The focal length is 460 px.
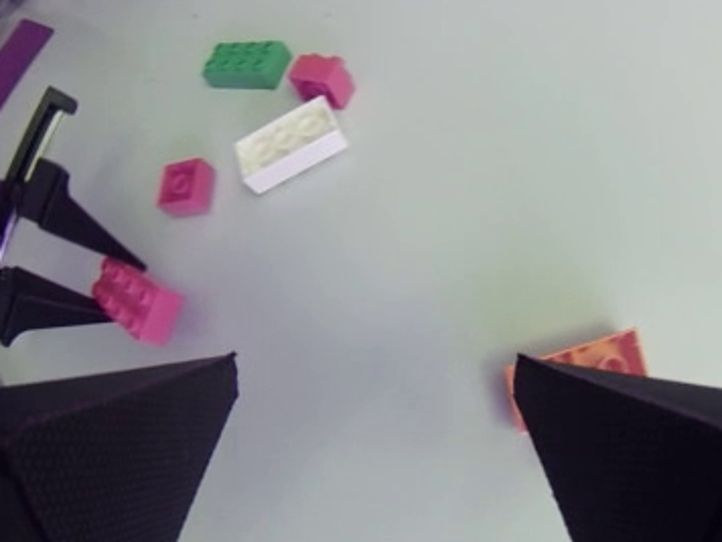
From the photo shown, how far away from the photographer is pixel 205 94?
0.330m

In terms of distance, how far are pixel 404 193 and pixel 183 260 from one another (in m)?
0.150

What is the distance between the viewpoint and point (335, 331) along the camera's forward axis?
0.245 meters

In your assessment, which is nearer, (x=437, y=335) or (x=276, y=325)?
(x=437, y=335)

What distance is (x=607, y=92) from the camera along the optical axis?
0.757 ft

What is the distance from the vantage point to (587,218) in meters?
0.218

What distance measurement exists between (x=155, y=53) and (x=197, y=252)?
0.231m

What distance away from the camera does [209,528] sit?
235 mm

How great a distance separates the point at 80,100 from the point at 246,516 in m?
0.430

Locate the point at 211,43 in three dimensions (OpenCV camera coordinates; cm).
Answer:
(-13.1, -19.3, 34.9)

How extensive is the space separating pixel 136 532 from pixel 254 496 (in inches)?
7.30

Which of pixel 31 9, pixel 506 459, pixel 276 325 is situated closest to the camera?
pixel 506 459

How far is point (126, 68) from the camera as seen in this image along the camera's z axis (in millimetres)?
386

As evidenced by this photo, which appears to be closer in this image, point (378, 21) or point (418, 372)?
point (418, 372)

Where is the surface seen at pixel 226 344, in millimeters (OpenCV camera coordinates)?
(-80, 43, 263)

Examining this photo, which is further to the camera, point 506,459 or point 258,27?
point 258,27

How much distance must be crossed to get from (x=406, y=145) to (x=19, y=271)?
0.236 metres

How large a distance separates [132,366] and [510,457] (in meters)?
0.240

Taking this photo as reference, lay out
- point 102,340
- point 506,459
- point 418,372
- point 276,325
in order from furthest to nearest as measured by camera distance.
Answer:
1. point 102,340
2. point 276,325
3. point 418,372
4. point 506,459

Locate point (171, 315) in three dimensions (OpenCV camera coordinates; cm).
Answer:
(-10.9, 2.6, 24.9)

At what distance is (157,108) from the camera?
1.138 feet

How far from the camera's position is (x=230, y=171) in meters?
0.299

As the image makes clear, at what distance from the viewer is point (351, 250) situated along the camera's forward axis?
25.4 cm
